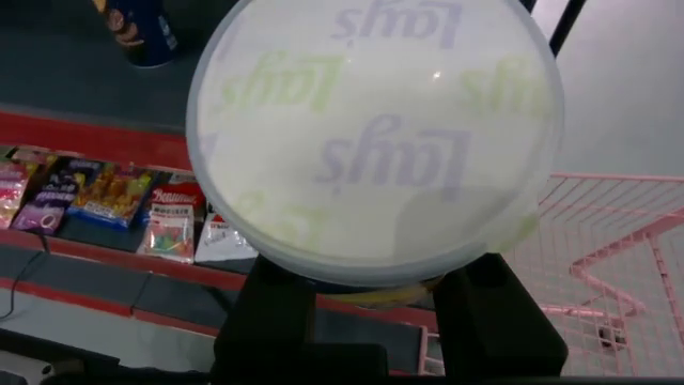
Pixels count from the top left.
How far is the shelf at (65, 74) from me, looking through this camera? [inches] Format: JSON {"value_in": 16.7}
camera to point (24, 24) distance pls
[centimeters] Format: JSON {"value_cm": 50.1}
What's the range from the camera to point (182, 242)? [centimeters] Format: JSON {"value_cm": 74.1}
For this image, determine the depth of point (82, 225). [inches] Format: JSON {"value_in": 31.0}
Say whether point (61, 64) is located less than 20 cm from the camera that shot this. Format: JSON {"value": false}
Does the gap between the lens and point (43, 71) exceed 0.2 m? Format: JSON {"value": true}
